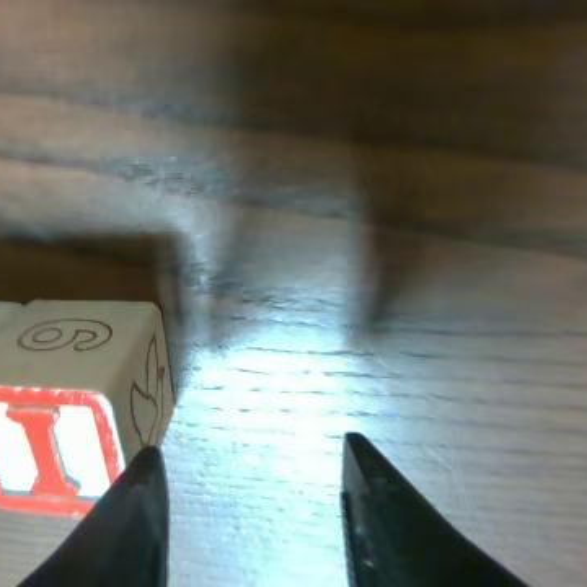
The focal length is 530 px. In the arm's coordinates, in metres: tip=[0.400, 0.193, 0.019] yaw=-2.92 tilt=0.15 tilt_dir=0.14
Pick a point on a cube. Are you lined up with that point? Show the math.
Cube: pixel (59, 393)
Going straight down, the gripper lands at: (255, 401)
Error right in the image ≈ -0.030 m
Error up in the image ≈ 0.019 m
Image right, in the arm's axes = (cos(yaw), sin(yaw)) = (cos(-2.92), sin(-2.92)) = (-0.976, -0.220)
Image up, in the arm's axes = (-sin(yaw), cos(yaw)) = (0.220, -0.976)
Move = error right * image right + error up * image up = -0.030 * (-0.976, -0.220) + 0.019 * (0.220, -0.976) = (0.033, -0.012) m
New position = tip + move = (0.400, 0.193) + (0.033, -0.012) = (0.433, 0.181) m
Distance to move = sqrt(0.033^2 + (-0.012)^2) = 0.035 m
Lined up (within 0.02 m)? 0.035 >= 0.02, so no
